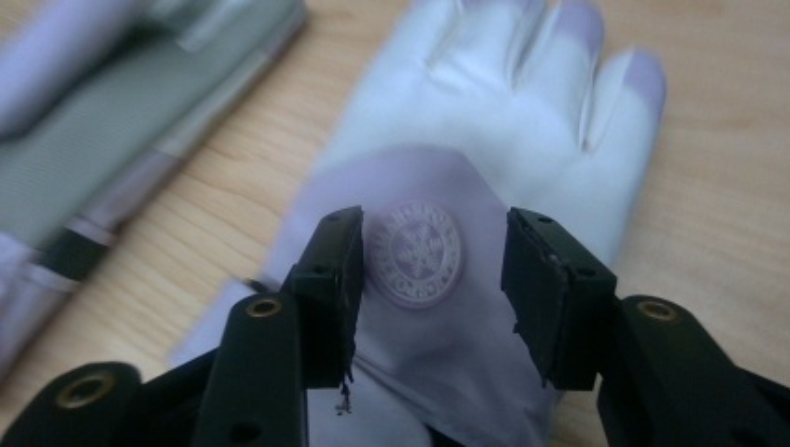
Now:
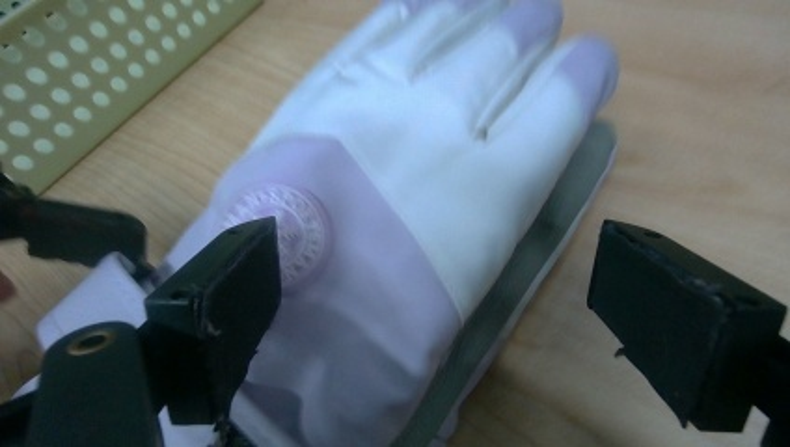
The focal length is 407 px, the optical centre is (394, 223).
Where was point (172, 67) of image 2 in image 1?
out of view
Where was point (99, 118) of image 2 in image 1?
out of view
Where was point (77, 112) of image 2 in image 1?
out of view
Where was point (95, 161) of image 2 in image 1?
out of view
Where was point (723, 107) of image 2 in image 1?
out of view
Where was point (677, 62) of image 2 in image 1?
out of view
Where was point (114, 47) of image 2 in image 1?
out of view
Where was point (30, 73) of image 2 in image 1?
out of view
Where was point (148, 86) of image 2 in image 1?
out of view
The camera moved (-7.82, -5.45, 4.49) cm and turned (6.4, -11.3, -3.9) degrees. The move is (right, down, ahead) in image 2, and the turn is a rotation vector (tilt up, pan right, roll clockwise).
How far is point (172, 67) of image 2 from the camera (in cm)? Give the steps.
Same point in image 1: out of view, so can't triangulate
Depth ≈ 29.3 cm
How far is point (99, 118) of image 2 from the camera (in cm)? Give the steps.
Same point in image 1: out of view, so can't triangulate
Depth ≈ 27.0 cm
